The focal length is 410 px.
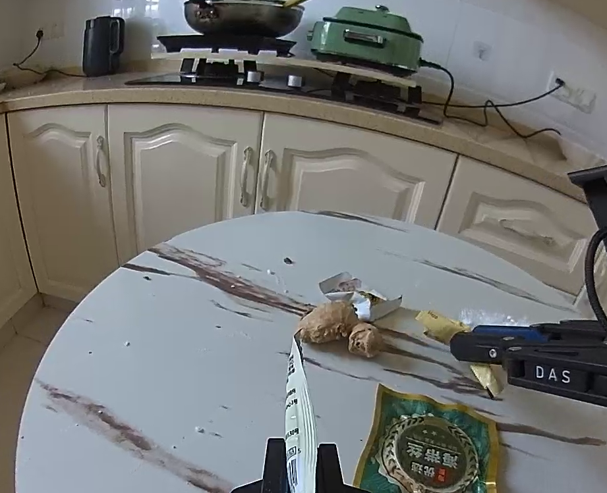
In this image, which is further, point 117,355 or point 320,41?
point 320,41

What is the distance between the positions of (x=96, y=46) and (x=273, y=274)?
1.314 meters

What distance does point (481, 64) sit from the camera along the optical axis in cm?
123.4

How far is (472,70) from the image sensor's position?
49.24 inches

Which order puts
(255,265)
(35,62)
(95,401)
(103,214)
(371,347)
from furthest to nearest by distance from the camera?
(35,62) → (103,214) → (255,265) → (371,347) → (95,401)

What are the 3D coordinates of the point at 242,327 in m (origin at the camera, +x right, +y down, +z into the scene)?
(-0.057, 0.075, 0.390)

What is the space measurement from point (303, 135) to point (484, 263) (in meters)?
0.481

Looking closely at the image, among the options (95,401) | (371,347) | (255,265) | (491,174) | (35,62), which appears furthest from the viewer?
(35,62)

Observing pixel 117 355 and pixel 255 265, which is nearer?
pixel 117 355

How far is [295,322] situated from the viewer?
40.7cm

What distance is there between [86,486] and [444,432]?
27.0cm

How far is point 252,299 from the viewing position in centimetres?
42.9

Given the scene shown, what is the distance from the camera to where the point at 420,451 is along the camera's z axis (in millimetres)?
283

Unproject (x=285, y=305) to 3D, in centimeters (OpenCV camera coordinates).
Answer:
(-1.8, 6.0, 42.8)

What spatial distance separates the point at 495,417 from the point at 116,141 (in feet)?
3.321

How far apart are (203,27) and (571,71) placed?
1170 mm

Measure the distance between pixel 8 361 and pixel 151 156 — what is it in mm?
858

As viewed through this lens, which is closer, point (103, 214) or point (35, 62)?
point (103, 214)

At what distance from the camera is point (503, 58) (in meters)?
1.206

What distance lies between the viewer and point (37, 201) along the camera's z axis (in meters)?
1.124

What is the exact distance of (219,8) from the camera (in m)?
0.996

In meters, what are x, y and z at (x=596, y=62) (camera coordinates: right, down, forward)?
(1.000, -0.707, 1.122)

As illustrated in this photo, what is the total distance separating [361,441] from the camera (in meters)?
0.290
